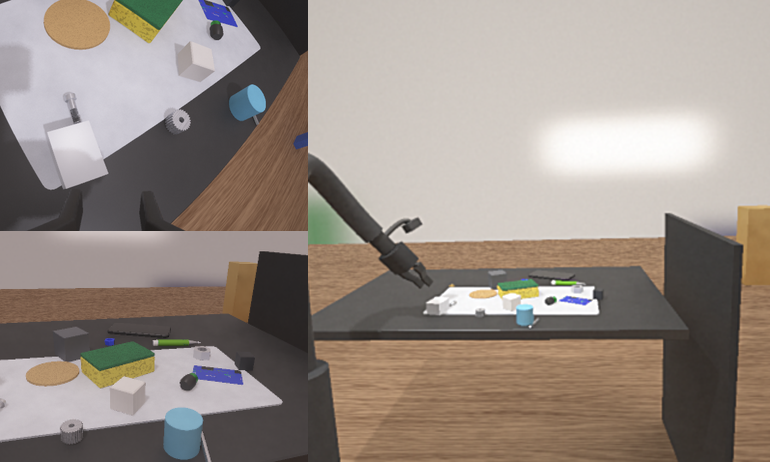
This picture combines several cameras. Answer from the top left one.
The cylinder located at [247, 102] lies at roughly 12.0 in from the camera.
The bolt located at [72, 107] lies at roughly 8.5 in from the camera.
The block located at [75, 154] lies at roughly 7.2 in from the camera.
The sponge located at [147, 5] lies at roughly 10.8 in from the camera.
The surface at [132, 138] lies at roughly 9.7 in from the camera.
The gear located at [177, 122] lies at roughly 10.2 in from the camera.
